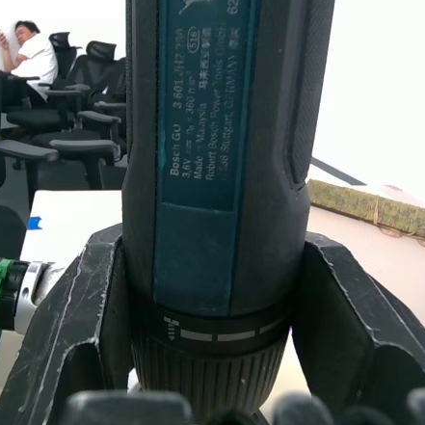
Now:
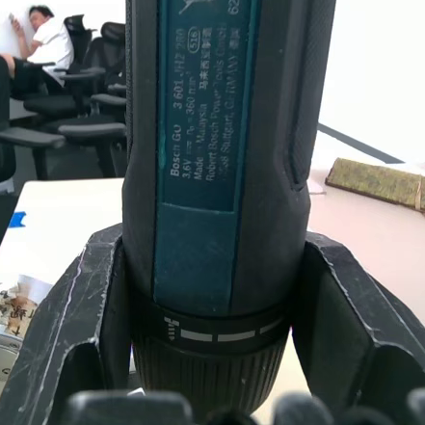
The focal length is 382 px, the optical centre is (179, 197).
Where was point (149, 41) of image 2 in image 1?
on the gripper
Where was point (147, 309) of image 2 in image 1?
on the gripper
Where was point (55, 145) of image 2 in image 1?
[48, 158]
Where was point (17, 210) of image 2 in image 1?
[33, 215]
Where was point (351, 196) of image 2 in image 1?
[321, 211]
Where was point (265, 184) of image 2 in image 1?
on the gripper
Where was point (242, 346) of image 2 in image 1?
on the gripper
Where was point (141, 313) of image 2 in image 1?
on the gripper
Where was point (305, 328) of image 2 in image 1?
on the gripper
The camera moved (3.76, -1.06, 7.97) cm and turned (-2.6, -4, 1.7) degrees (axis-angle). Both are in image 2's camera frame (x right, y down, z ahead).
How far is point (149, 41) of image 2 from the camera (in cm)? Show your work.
Match in image 1: it moves with the camera, so can't triangulate
Depth by eye ≈ 5.9 cm
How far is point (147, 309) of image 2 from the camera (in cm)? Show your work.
Match in image 1: it moves with the camera, so can't triangulate
Depth by eye ≈ 7.4 cm
